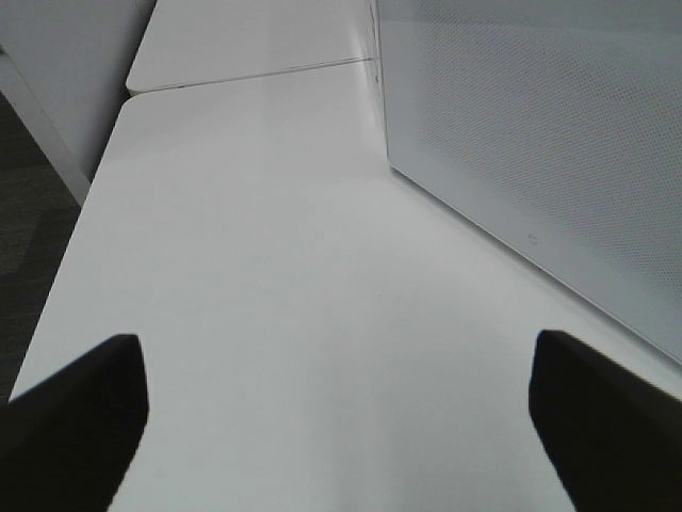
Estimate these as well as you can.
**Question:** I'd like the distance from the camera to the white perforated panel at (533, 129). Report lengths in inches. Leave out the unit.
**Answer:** 13.4

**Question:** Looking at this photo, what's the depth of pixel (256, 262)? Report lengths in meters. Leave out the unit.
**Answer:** 0.481

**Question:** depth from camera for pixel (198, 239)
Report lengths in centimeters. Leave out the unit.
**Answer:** 51.2

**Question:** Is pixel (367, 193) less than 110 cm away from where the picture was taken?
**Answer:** yes

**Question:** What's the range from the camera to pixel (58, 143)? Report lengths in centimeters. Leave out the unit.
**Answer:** 62.4

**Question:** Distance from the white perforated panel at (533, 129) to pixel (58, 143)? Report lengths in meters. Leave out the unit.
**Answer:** 0.538

